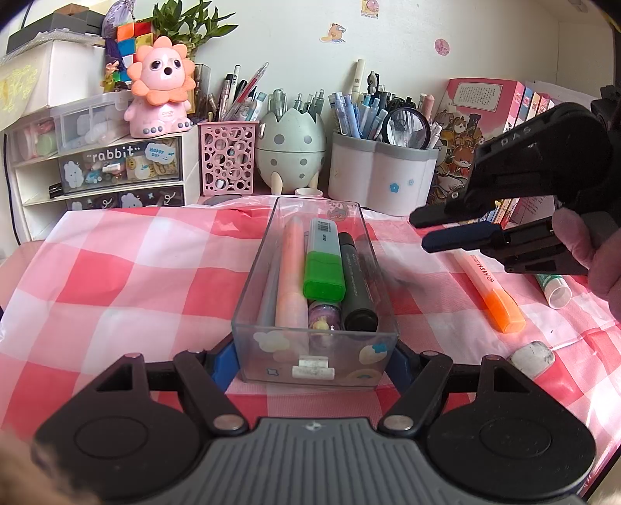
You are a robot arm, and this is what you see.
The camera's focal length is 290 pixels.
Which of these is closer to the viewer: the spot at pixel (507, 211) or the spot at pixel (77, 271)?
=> spot at pixel (77, 271)
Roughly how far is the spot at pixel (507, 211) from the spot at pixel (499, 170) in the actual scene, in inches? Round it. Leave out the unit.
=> 11
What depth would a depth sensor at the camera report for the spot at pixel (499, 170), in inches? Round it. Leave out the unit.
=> 5
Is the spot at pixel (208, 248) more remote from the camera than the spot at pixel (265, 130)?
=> No
